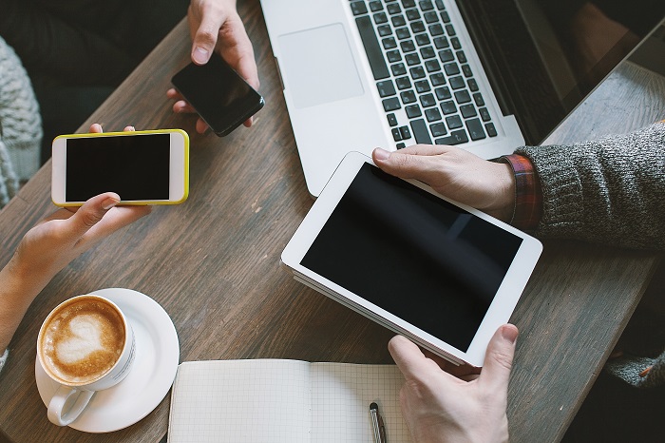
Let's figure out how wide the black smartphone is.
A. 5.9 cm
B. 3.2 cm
A
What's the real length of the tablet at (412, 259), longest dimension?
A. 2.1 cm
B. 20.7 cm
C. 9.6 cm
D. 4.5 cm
B
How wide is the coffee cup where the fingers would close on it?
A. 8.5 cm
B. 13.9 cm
A
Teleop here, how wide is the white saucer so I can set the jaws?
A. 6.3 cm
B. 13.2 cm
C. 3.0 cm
B
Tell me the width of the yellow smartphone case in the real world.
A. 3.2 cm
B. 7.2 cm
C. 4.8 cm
B
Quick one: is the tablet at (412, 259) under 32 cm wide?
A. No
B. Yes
B
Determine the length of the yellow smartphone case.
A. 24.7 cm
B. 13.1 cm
B
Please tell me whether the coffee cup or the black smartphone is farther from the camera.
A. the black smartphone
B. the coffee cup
A
